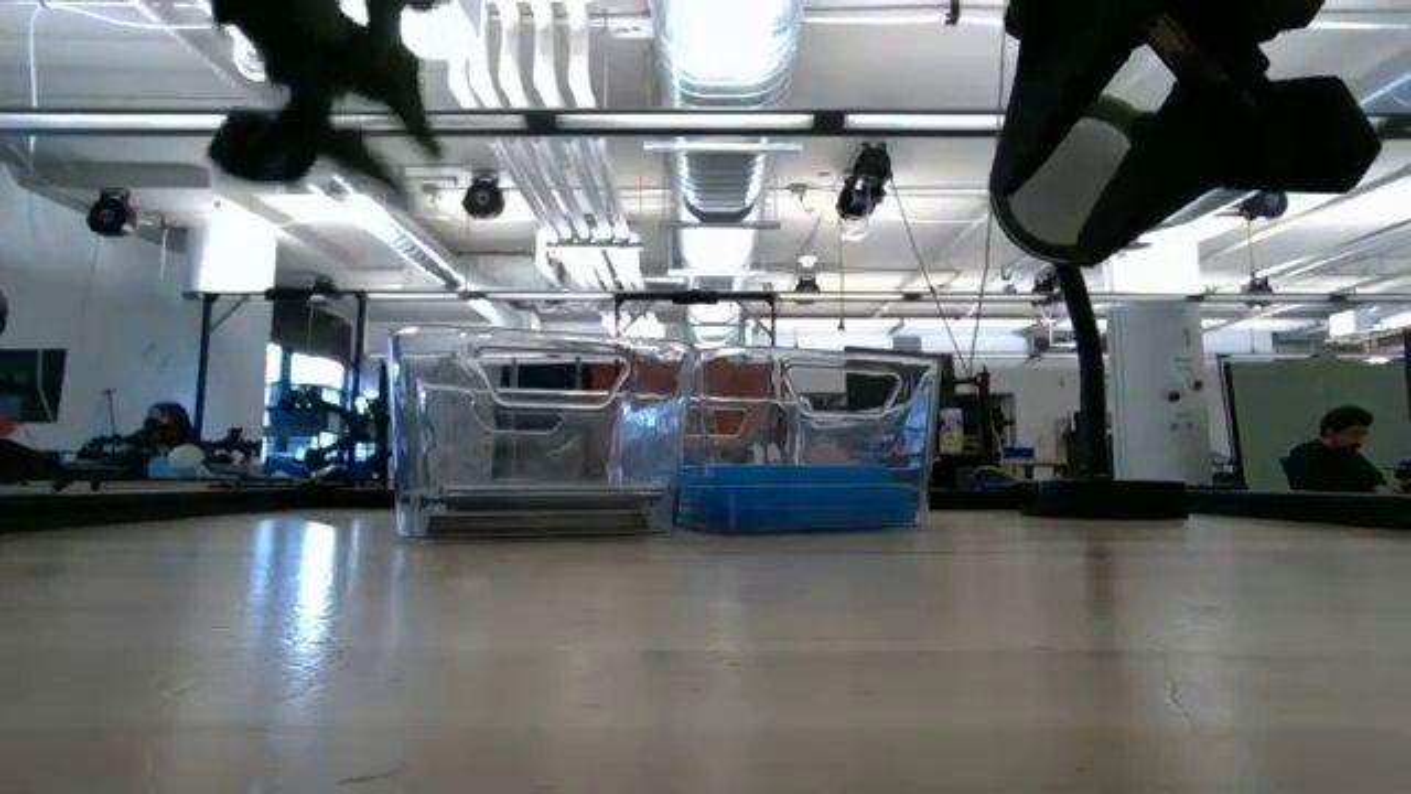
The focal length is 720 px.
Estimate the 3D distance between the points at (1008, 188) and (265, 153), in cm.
46.5
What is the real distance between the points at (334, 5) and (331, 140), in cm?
9.1
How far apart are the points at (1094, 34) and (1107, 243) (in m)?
0.08
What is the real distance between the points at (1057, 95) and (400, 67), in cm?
38.9
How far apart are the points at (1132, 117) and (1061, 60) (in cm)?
7.6
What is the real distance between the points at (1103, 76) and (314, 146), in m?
0.43
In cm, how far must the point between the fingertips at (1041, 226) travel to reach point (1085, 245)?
2.3
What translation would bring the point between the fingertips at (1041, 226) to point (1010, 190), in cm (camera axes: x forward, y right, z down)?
-1.5, -1.8, -0.9
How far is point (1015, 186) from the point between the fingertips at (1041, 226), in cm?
2.5
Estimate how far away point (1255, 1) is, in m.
0.25
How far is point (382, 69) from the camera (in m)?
0.44
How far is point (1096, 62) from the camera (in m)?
0.23
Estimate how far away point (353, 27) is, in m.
0.47
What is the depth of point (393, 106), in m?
0.44
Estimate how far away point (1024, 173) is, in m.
0.25
